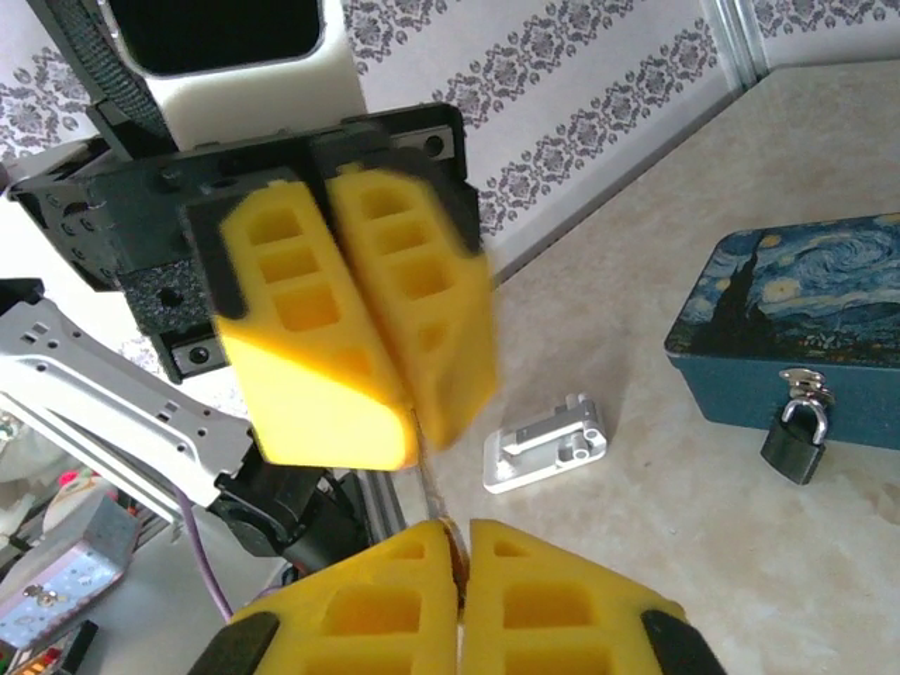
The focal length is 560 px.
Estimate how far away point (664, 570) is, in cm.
34.2
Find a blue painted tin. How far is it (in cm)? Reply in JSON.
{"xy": [798, 296], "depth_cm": 33.8}
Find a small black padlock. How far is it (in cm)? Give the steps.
Position in the image: (795, 442)
Endpoints: (781, 472), (817, 399)
Apparent size = √((817 - 781)² + (472 - 399)²) = 81 px
True size ≈ 5.0 cm
Depth = focal length · true size / apparent size = 560 · 5.0 / 81 = 34.6 cm
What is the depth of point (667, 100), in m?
0.779
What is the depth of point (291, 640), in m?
0.059
